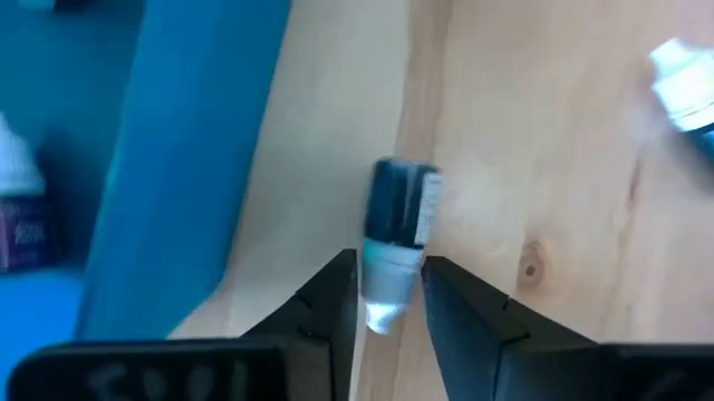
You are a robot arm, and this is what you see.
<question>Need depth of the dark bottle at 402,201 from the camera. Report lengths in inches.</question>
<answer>Roughly 3.9 inches</answer>
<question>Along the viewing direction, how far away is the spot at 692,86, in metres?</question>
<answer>Roughly 0.099 metres</answer>
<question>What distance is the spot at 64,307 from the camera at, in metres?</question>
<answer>Roughly 0.114 metres</answer>
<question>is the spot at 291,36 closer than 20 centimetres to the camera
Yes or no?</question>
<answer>Yes</answer>
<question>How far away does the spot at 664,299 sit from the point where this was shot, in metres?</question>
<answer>Roughly 0.111 metres</answer>
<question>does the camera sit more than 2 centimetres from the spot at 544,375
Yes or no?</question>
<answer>Yes</answer>
